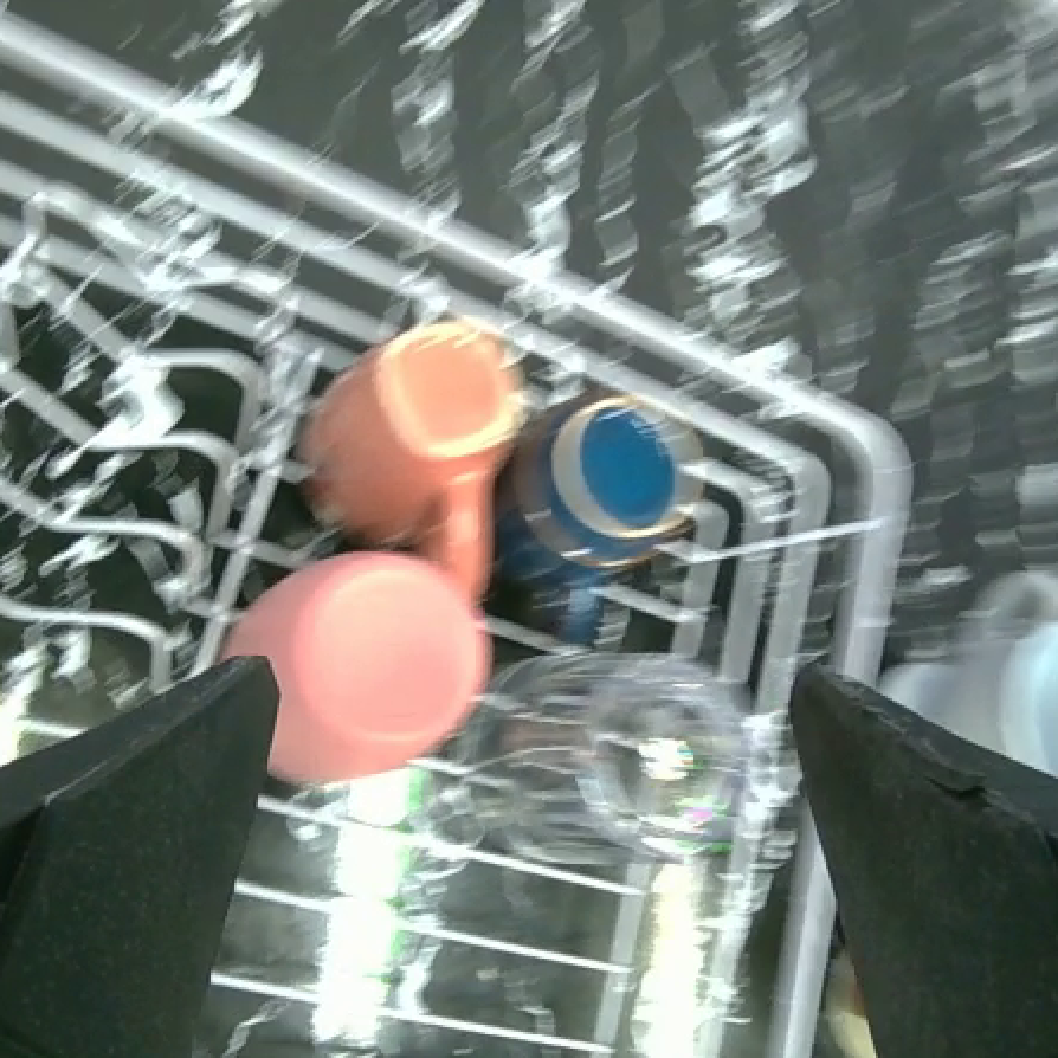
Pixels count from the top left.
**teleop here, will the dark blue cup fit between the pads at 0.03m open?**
No.

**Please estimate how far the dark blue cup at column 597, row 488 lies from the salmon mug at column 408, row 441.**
About 0.068m.

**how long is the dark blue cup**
About 0.086m.

